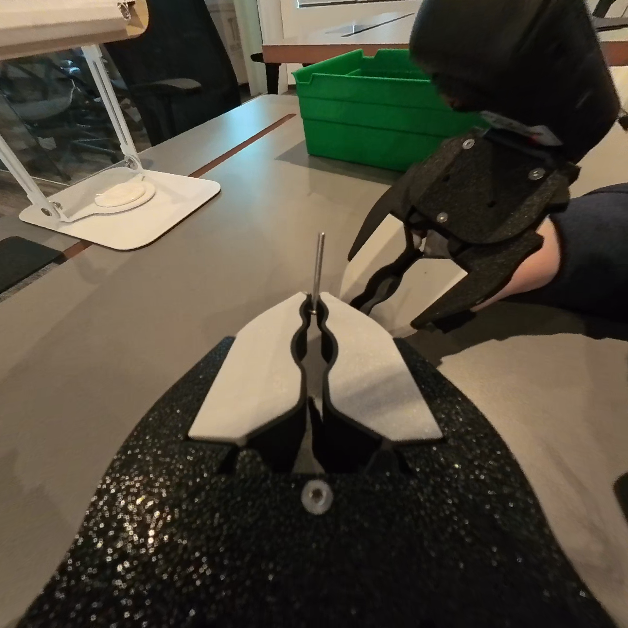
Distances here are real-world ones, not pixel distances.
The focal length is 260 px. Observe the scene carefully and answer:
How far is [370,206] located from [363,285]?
7.41 inches

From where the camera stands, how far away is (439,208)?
149mm

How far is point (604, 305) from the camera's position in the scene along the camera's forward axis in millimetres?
188

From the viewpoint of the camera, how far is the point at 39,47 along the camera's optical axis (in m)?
0.238

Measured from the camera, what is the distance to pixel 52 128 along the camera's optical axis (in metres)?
2.205

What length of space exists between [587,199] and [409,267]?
0.138 meters

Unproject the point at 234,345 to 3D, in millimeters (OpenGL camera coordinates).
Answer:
(-28, -11, -92)

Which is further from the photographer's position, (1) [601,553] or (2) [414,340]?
(2) [414,340]

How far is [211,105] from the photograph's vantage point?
41.72 inches

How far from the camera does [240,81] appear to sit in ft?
11.666

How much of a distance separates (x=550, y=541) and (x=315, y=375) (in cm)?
14.1

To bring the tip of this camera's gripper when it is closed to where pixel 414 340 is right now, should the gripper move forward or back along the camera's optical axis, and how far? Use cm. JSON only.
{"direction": "forward", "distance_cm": 5.3}

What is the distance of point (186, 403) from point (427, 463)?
0.062 meters

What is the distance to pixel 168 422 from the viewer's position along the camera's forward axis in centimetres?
6.7

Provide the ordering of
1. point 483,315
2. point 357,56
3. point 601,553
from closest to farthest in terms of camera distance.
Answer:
1. point 601,553
2. point 483,315
3. point 357,56

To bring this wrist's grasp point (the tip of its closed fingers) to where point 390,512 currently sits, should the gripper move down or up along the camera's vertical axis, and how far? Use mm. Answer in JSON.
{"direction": "down", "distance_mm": 45}

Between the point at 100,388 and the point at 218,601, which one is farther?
the point at 100,388

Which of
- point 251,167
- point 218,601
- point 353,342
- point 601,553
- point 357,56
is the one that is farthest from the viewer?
point 357,56

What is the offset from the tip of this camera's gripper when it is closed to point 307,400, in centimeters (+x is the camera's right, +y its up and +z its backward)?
(-0.4, -6.5, -2.7)

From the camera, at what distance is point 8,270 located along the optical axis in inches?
10.76

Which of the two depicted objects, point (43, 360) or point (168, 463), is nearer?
point (168, 463)

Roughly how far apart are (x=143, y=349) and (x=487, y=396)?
9.68 inches

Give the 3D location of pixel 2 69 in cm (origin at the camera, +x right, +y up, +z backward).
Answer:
(-237.4, 186.7, -201.0)

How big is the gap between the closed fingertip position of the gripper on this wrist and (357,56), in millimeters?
540

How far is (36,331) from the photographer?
220 mm

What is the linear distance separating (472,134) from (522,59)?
8.4 cm

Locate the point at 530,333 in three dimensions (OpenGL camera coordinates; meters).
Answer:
(0.161, -0.015, -0.196)
